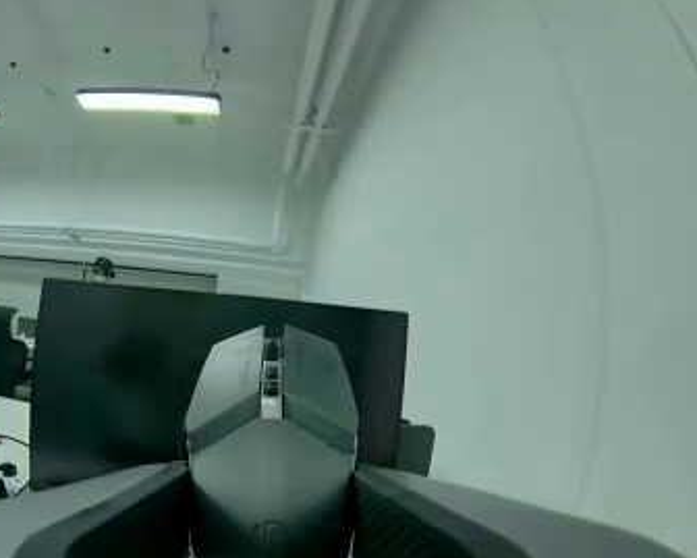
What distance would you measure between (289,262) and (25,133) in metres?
3.750

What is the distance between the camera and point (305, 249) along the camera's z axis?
3.588 metres

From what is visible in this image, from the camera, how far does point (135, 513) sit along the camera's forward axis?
0.169 ft

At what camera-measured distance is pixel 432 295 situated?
1224 millimetres

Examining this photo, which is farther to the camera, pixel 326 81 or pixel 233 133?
pixel 233 133

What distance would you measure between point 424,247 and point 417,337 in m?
0.365

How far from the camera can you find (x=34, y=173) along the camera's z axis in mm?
2699

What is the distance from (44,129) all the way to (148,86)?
5.409 ft

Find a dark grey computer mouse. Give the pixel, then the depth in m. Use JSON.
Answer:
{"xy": [272, 473], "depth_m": 0.071}

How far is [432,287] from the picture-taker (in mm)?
1233

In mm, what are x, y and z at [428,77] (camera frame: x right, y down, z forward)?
(394, -919, 1374)

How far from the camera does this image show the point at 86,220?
287.2 centimetres

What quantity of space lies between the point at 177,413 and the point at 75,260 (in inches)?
160.46

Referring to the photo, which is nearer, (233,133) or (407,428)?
(407,428)

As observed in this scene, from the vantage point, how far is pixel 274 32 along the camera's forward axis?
2125 mm

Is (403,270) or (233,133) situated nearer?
(403,270)

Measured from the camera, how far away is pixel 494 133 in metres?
0.941

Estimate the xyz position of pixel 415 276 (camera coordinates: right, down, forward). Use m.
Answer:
(0.286, -0.011, 1.365)
